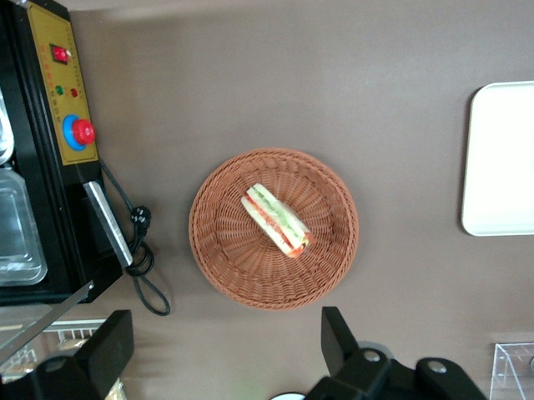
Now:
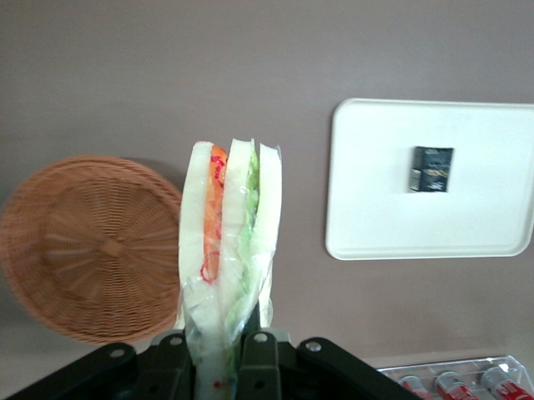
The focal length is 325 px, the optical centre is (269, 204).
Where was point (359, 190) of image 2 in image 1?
[494, 169]
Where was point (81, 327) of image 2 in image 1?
[249, 295]
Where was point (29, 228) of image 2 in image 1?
[209, 212]
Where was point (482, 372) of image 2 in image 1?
out of view
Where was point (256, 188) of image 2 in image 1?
out of view
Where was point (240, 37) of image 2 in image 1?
[385, 38]
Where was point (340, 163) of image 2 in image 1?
[476, 145]
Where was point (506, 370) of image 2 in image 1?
out of view
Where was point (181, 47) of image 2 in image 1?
[333, 52]
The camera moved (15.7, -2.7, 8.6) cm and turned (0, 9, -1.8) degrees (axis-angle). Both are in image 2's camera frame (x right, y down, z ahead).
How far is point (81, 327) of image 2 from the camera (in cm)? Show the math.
In image 1: (249, 295)
Lens distortion: small
Corrected for the turn = (249, 295) rotated by (0, -9, 1.8) degrees = (194, 296)
Parallax in x = 194 − 81 = 113 px
Pixels from centre = 194 − 269 = -75 px
Depth = (focal length × move right − pixels from centre × move ahead) ÷ parallax = (325 × 15.7 − (-75) × 8.6) ÷ 113 = (5102.5 − (-645)) ÷ 113 = 5747.5 ÷ 113 = 50.9 cm
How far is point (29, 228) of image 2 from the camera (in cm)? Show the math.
In image 1: (209, 212)
Lens distortion: small
Corrected for the turn = (209, 212) rotated by (0, -9, 1.8) degrees = (154, 210)
Parallax in x = 154 − 29 = 125 px
Pixels from centre = 154 − 269 = -115 px
Depth = (focal length × move right − pixels from centre × move ahead) ÷ parallax = (325 × 15.7 − (-115) × 8.6) ÷ 125 = (5102.5 − (-989)) ÷ 125 = 6091.5 ÷ 125 = 48.7 cm
